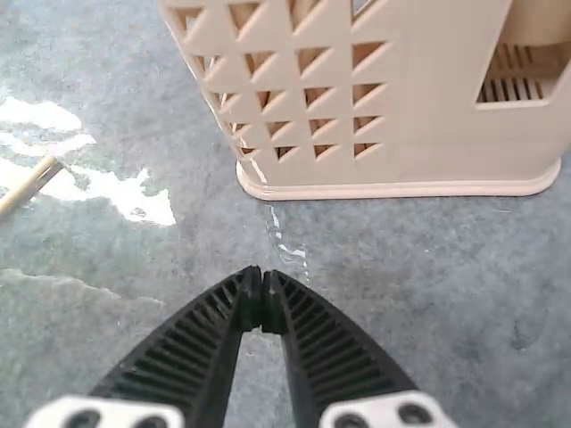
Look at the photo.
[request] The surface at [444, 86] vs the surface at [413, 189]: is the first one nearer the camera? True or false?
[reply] True.
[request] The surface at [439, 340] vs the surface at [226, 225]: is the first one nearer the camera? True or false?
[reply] True.
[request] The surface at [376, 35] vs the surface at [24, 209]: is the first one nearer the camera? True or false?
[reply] True.
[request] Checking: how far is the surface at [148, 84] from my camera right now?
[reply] Roughly 243 mm from the viewpoint.
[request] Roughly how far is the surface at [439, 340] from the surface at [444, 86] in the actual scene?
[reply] Roughly 93 mm.
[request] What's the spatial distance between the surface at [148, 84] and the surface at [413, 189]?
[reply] Just about 168 mm.
